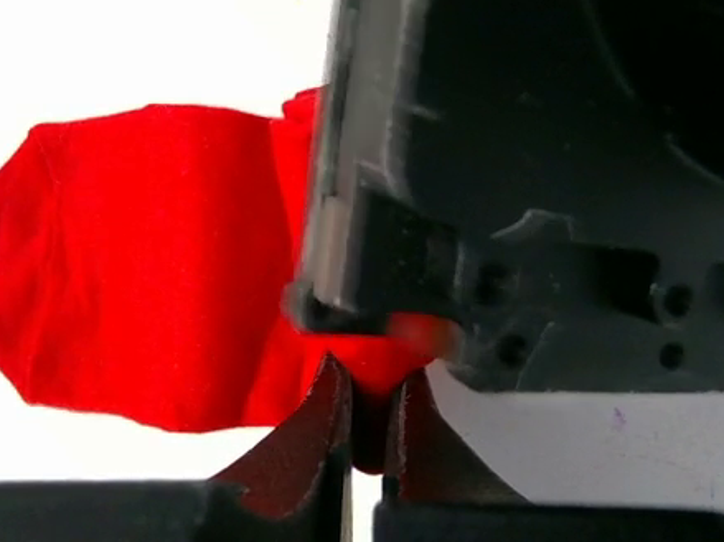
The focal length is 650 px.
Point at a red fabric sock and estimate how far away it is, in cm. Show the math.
Location: (145, 226)
Edge pixels: (182, 106), (212, 429)
Apparent span = sqrt((212 - 182)^2 + (429 - 106)^2) = 324 px
Physical span: about 8.6 cm
Distance = focal length * physical span / apparent span = 650 * 8.6 / 324 = 17.3 cm
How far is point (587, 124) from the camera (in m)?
0.051
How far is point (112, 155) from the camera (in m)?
0.176
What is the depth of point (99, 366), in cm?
17.7
